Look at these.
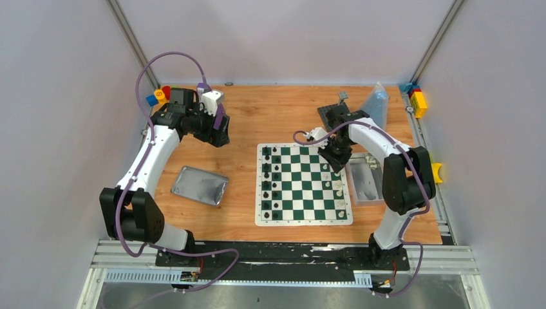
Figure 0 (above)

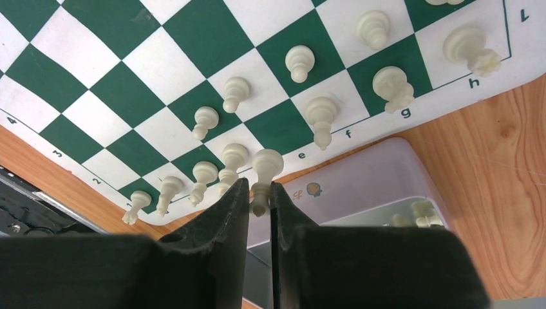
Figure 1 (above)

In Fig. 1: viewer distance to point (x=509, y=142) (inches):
7
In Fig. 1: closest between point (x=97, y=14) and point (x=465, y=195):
point (x=97, y=14)
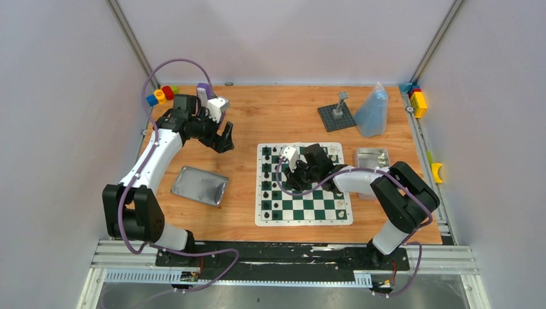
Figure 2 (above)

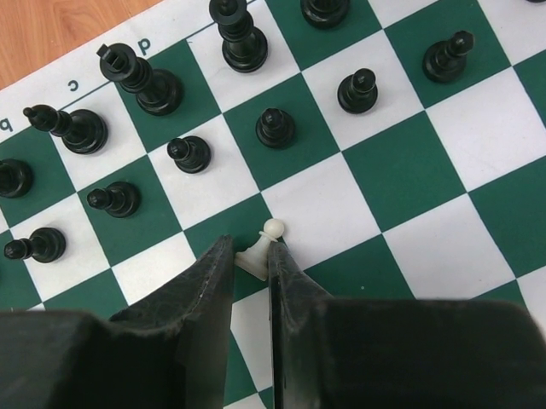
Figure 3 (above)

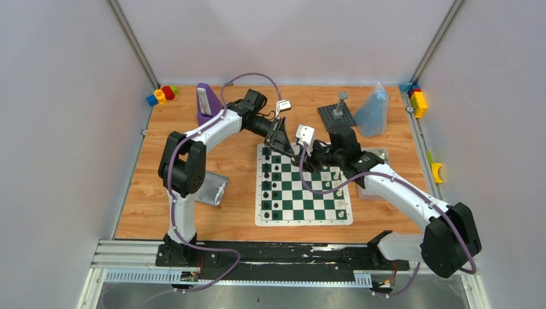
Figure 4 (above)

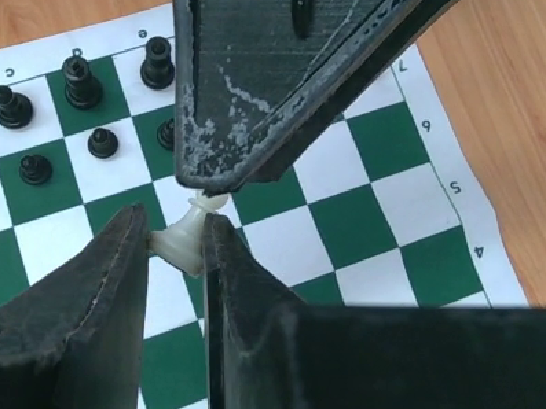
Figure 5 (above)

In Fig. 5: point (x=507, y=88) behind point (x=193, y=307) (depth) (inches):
2
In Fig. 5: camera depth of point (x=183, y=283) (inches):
12
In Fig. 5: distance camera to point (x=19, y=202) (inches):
11
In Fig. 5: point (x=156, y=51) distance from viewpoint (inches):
11
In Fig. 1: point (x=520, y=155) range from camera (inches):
7
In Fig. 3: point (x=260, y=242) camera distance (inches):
6
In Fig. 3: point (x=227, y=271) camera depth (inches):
5
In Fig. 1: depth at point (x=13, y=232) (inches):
12
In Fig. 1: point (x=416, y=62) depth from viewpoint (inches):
6
